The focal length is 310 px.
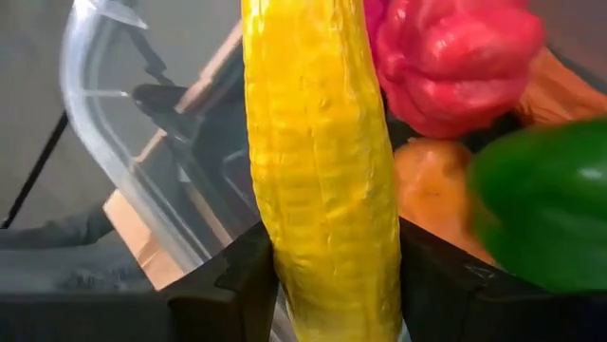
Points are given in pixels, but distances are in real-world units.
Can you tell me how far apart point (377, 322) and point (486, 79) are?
4.72 inches

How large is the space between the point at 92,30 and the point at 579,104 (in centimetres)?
23.2

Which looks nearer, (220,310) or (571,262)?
(220,310)

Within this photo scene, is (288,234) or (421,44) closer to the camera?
(288,234)

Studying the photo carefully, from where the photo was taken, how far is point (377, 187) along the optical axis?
74 mm

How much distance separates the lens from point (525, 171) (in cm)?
11.9

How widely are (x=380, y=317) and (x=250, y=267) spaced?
0.040m

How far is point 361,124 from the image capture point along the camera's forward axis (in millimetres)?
70

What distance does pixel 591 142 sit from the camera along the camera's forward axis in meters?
0.108

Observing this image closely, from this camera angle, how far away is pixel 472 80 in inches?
5.56

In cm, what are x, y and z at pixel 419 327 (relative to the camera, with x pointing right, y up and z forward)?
(3.0, -4.0, 7.9)

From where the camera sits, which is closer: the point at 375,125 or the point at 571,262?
the point at 375,125

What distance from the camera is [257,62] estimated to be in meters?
0.071

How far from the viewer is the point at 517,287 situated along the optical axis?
0.059 meters

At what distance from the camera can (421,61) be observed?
14.6 centimetres

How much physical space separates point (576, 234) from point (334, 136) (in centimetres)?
10.4

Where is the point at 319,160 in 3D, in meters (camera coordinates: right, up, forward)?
(0.003, 0.003, 0.072)

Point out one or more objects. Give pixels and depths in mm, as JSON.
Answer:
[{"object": "yellow corn cob", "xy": [318, 162], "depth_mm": 72}]
